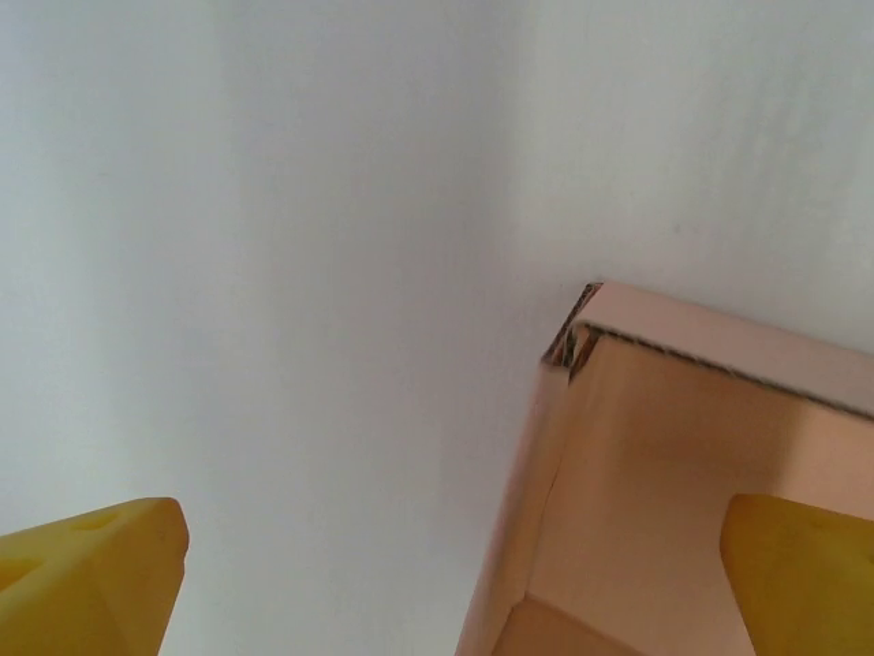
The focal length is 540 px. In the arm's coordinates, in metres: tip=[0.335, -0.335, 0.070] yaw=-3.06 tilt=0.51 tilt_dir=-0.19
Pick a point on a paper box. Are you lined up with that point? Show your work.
Paper box: at (656, 466)
Spot straight below the gripper: (543, 401)
Offset right in the picture ≈ 0.028 m
Offset up in the picture ≈ -0.010 m
Picture right, in the arm's axes = (cos(yaw), sin(yaw)) = (cos(-3.06), sin(-3.06)) = (-0.997, -0.082)
Picture up, in the arm's axes = (-sin(yaw), cos(yaw)) = (0.082, -0.997)
Move = offset right × picture right + offset up × picture up = 0.028 × (-0.997, -0.082) + (-0.010) × (0.082, -0.997) = (-0.029, 0.008) m
New position = tip + move = (0.335, -0.335) + (-0.029, 0.008) = (0.306, -0.327) m
Length of the move = √((-0.029)² + 0.008²) = 0.030 m
Lined up (within 0.02 m)? 0.030 ≥ 0.02, so no
